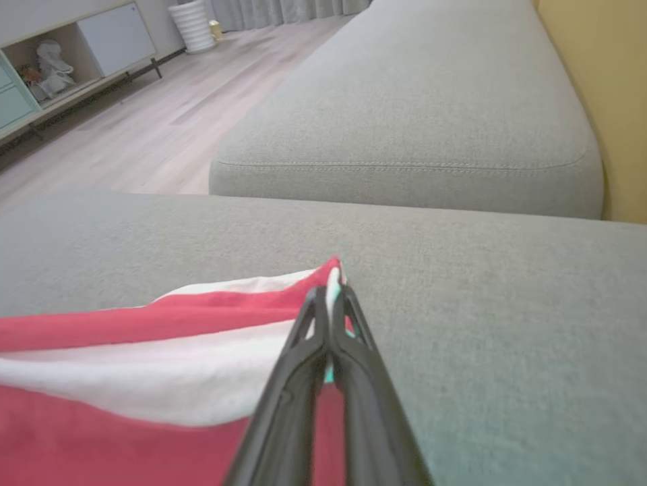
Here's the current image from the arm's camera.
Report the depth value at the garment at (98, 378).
roughly 15.7 cm

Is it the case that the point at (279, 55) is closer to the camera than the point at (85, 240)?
nope

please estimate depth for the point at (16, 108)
roughly 177.0 cm

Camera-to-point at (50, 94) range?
roughly 203.6 cm

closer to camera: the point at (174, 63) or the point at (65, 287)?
the point at (65, 287)

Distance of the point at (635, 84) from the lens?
roughly 36.6 cm

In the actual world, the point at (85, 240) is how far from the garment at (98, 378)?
roughly 23.6 cm

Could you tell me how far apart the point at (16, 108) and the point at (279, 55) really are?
roughly 161.5 cm

